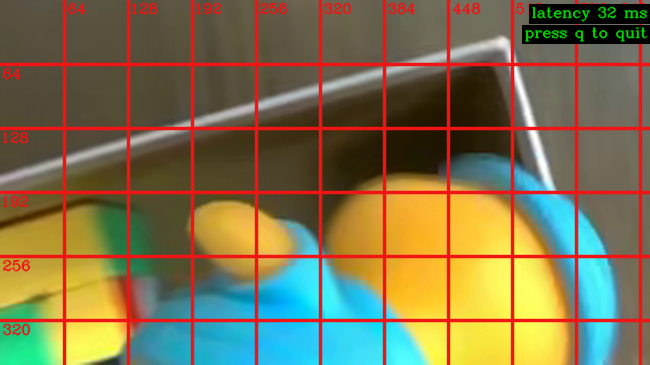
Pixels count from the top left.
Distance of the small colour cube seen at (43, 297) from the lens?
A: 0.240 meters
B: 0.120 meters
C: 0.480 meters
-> A
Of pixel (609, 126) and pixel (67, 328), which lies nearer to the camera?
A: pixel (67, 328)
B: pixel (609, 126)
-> A
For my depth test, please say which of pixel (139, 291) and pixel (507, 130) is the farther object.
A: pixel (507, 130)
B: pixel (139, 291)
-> B
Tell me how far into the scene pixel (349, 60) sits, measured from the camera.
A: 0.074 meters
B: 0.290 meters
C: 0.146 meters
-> B
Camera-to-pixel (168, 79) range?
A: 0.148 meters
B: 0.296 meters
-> B
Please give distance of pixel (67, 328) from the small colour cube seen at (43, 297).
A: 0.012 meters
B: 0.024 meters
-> A
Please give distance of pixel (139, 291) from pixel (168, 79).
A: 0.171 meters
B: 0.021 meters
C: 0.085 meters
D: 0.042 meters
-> C
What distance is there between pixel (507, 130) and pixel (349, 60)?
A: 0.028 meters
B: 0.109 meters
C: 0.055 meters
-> B
